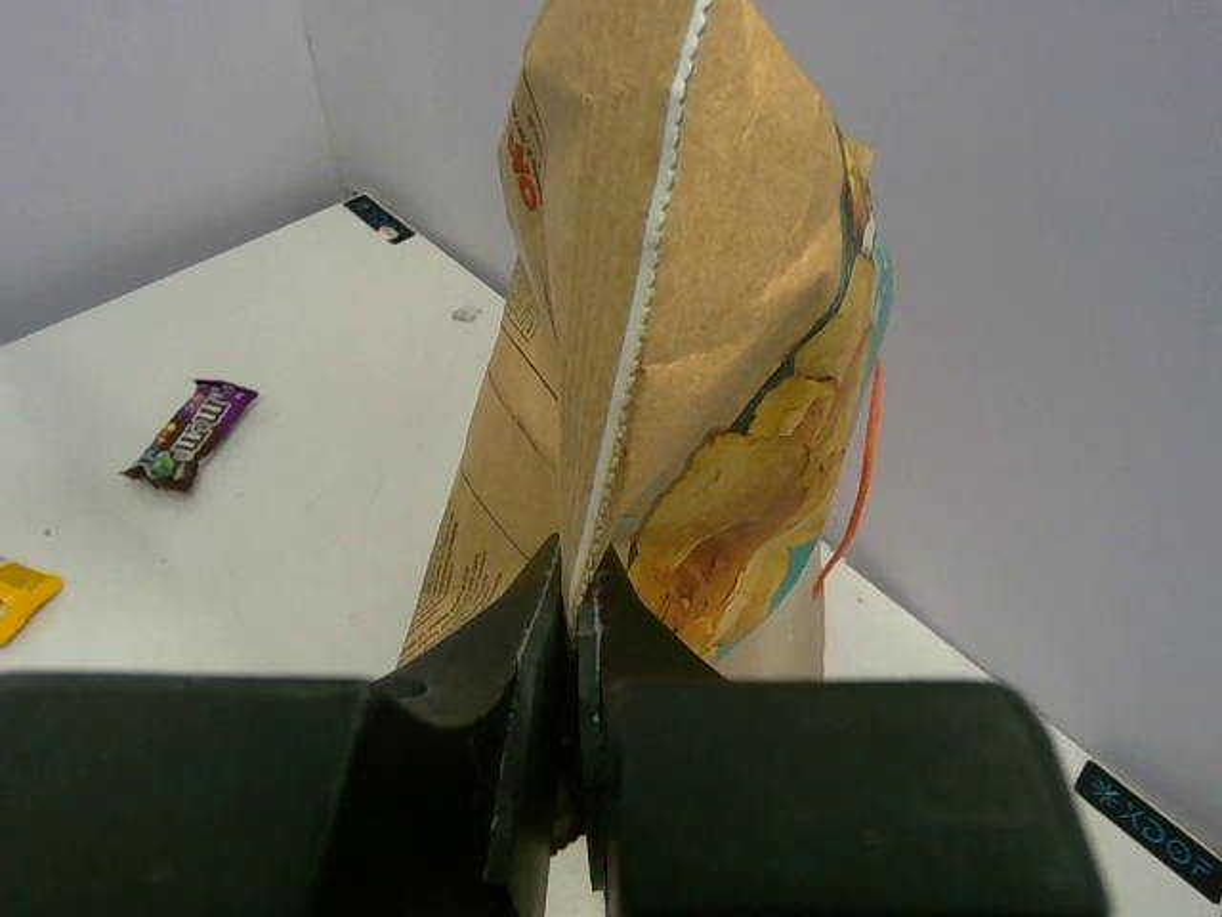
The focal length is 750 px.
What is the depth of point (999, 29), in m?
0.376
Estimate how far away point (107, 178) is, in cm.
76.9
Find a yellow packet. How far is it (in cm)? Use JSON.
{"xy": [27, 591], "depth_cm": 58.4}
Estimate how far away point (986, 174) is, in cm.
41.7
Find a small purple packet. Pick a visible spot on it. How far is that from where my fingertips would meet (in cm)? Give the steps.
Where the fingertips would meet: at (579, 553), depth ≈ 14.9 cm
Small purple packet: at (201, 425), depth ≈ 68.7 cm
Ahead = object depth - fingertip depth = 68.7 - 14.9 = 53.8 cm
Right of the fingertips ≈ -37.3 cm
Down from the fingertips ≈ -5.8 cm
Distance = sqrt(ahead^2 + right^2 + down^2) = sqrt(53.8^2 + (-37.3)^2 + (-5.8)^2) = 65.7 cm
